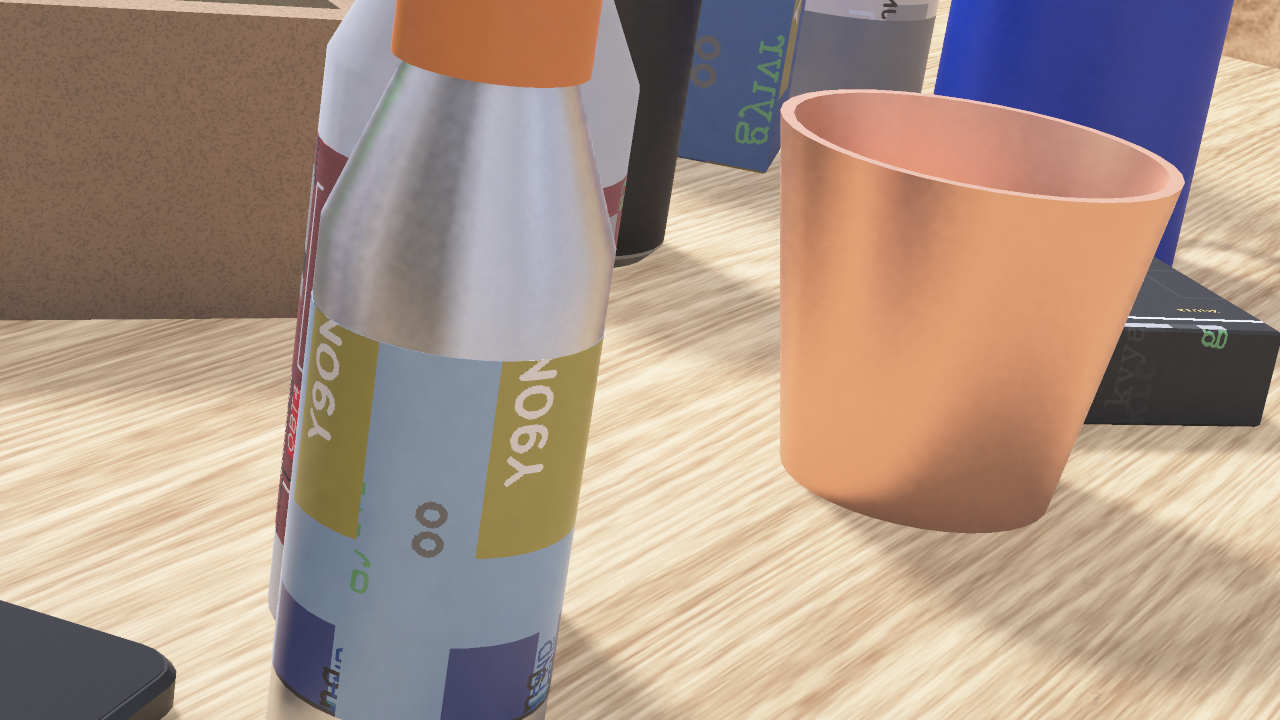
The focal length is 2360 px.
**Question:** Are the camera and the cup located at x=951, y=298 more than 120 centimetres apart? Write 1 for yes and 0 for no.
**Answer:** 0

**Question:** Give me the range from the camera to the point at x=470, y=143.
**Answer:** 33.7 centimetres.

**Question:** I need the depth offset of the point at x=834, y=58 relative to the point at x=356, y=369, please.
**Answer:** 52.7 centimetres.

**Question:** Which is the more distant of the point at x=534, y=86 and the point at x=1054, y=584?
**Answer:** The point at x=1054, y=584.

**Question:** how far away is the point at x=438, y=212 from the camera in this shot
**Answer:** 33.7 centimetres.

